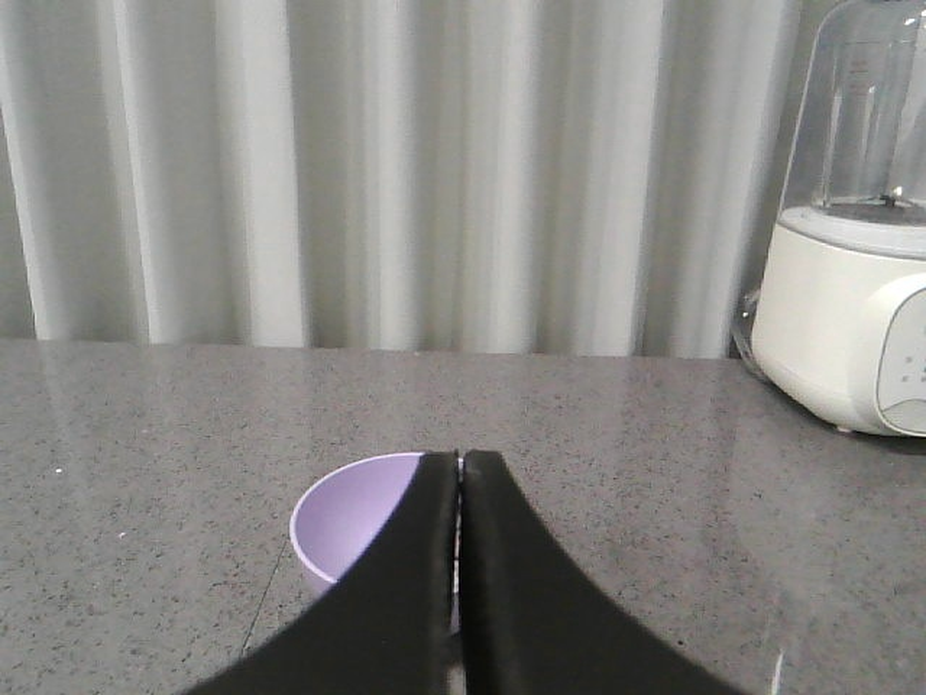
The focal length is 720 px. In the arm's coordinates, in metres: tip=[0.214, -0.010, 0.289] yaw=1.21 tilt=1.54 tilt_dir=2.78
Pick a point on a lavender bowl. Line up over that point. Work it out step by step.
Lavender bowl: pixel (349, 529)
Spot straight below the gripper: below the image
Error right in the image ≈ -0.063 m
Error up in the image ≈ 0.258 m
Image right, in the arm's axes = (cos(yaw), sin(yaw)) = (cos(1.21), sin(1.21)) = (0.353, 0.936)
Image up, in the arm's axes = (-sin(yaw), cos(yaw)) = (-0.936, 0.353)
Move = error right × image right + error up × image up = -0.063 × (0.353, 0.936) + 0.258 × (-0.936, 0.353) = (-0.264, 0.032) m
New position = tip + move = (0.214, -0.010) + (-0.264, 0.032) = (-0.050, 0.022) m
Distance to move = √((-0.264)² + 0.032²) = 0.266 m
Lined up before the move (within 0.02 m)? 0.266 ≥ 0.02, so no
